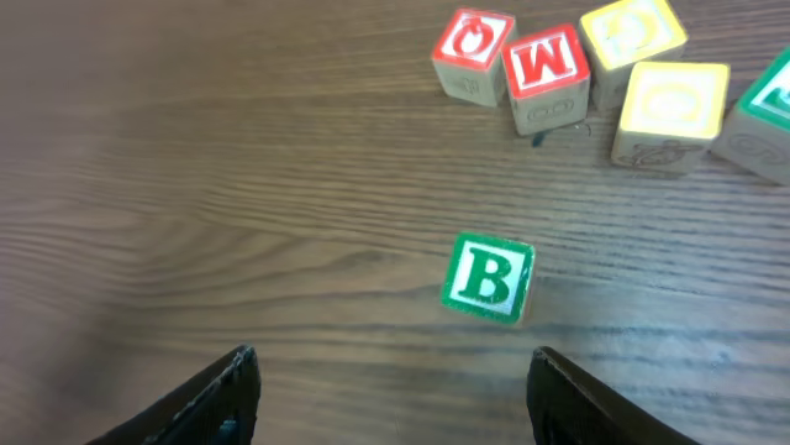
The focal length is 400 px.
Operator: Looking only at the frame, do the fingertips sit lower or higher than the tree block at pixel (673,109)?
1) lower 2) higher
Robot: 1
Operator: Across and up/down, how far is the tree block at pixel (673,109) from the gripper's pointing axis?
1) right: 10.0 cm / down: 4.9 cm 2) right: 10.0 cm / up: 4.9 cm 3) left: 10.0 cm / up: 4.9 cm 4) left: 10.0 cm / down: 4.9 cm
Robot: 2
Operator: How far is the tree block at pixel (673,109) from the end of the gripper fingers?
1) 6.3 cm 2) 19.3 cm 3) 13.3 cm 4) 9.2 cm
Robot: 3
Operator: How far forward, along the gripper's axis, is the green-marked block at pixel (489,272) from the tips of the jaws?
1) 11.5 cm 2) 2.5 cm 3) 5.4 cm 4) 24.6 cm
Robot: 3
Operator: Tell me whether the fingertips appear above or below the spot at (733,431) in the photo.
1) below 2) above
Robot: 2
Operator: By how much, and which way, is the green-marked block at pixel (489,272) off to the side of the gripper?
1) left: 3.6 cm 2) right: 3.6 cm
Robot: 2
